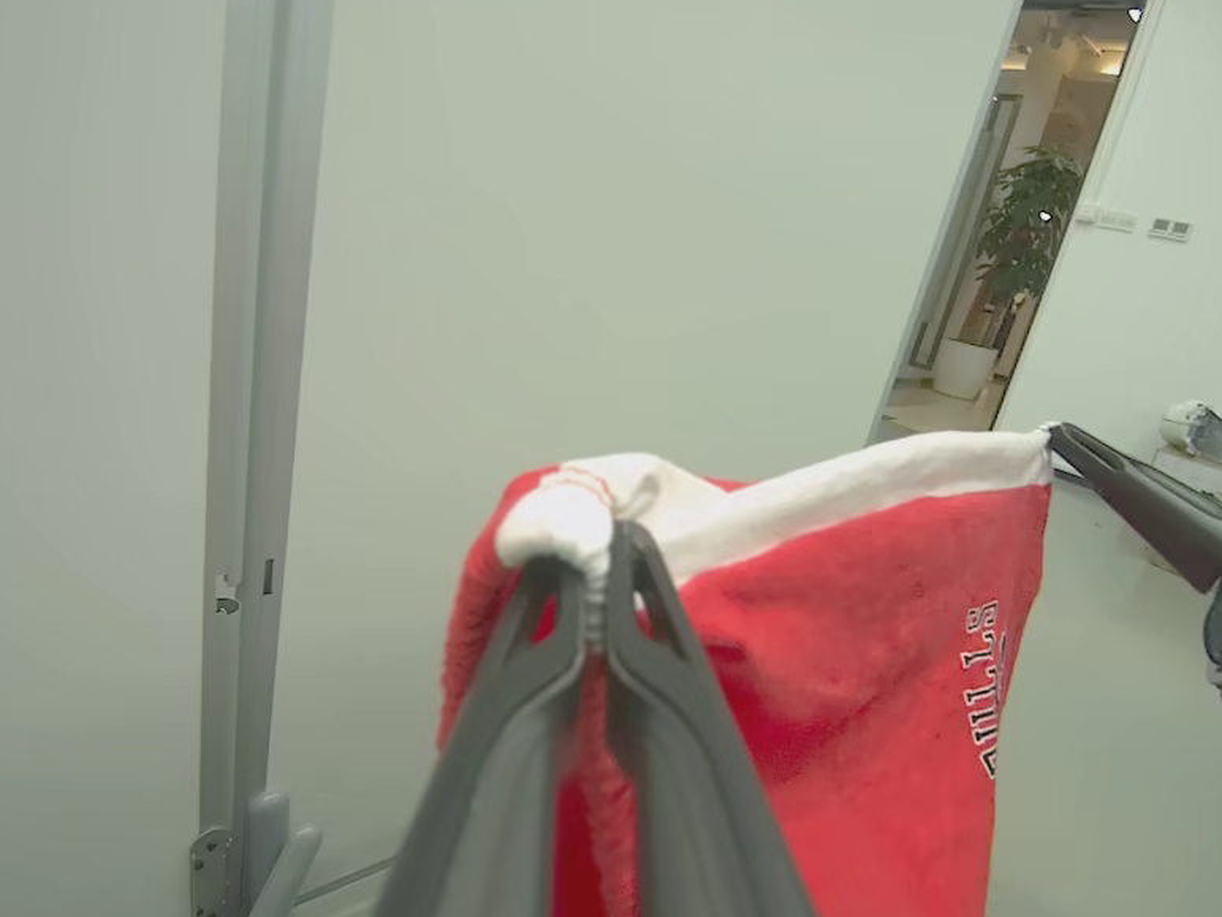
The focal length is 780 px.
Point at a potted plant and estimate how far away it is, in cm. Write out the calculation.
Pixel: (1012, 252)
Edges: (966, 397), (1051, 145)
Size in pixels = √((1051 - 966)² + (397 - 145)²) = 266 px
Physical size ≈ 131.6 cm
Depth = focal length · physical size / size in pixels = 780 · 131.6 / 266 = 385.9 cm
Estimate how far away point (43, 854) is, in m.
0.62
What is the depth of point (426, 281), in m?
0.66
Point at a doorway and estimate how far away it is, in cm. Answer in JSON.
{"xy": [1067, 100], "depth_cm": 376.4}
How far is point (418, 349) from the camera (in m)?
0.68
